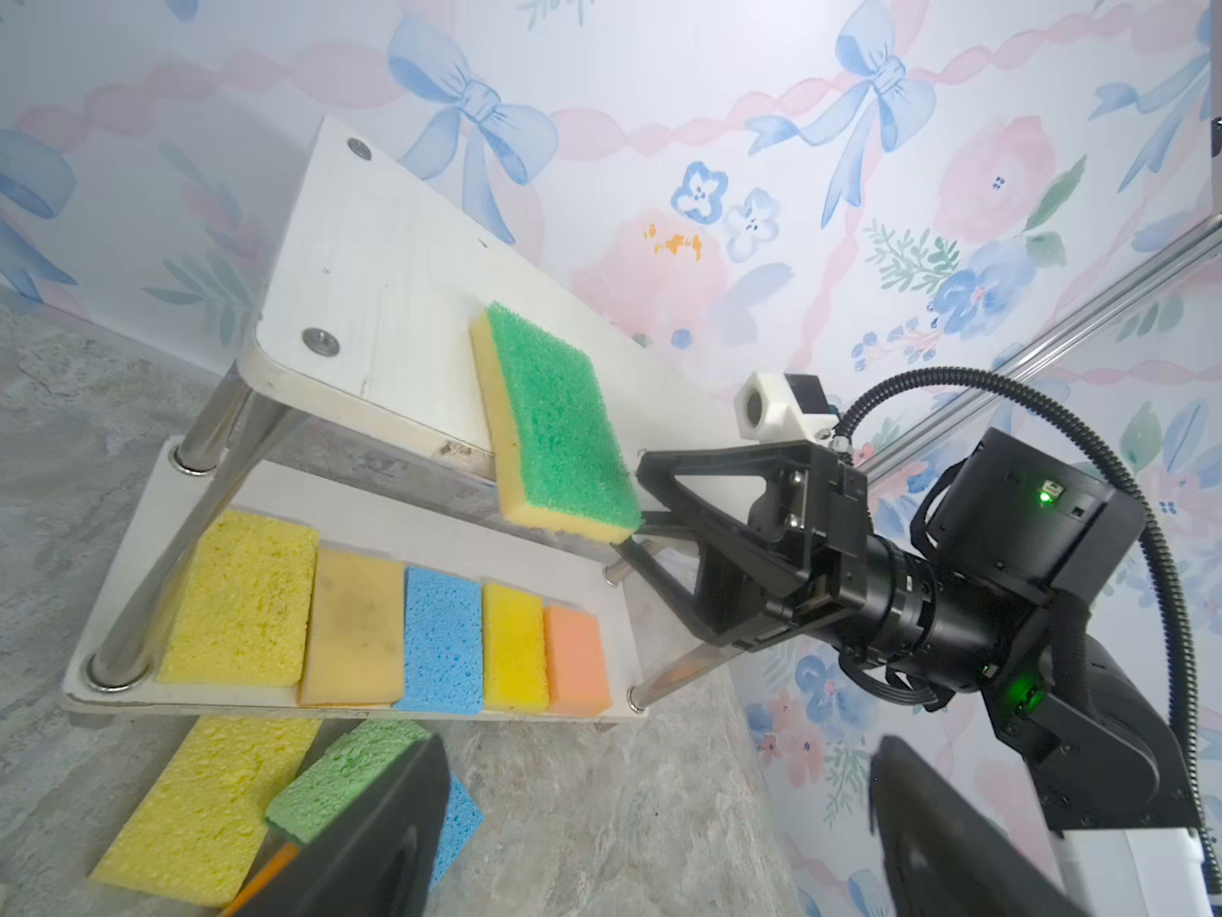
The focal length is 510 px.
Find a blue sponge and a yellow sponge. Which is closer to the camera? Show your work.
Blue sponge: at (443, 600), depth ≈ 48.7 cm
Yellow sponge: at (189, 842), depth ≈ 33.0 cm
Depths: 33.0 < 48.7
Answer: yellow sponge
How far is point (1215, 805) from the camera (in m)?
0.555
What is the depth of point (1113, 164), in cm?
63.0
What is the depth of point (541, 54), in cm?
43.5
